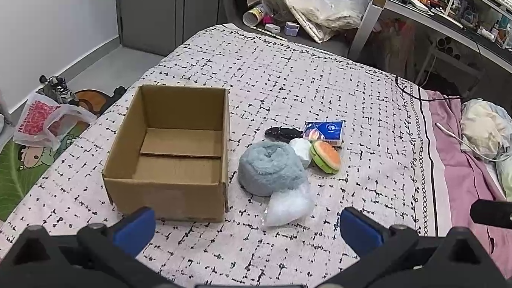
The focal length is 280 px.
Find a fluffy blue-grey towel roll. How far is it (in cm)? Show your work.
Position in the image: (270, 167)
Endpoints: (238, 176), (299, 159)
Apparent span = √((299 − 238)² + (176 − 159)²) = 63 px
True span ≈ 9.3 cm
Depth = focal length × true span / apparent span = 280 × 9.3 / 63 = 41.3 cm
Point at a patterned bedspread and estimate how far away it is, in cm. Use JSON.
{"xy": [278, 83], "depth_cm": 66.1}
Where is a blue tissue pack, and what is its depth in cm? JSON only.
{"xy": [330, 133], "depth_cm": 47.7}
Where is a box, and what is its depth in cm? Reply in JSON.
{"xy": [167, 161], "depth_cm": 45.4}
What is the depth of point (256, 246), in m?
0.359
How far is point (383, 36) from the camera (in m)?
1.015
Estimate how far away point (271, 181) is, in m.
0.386
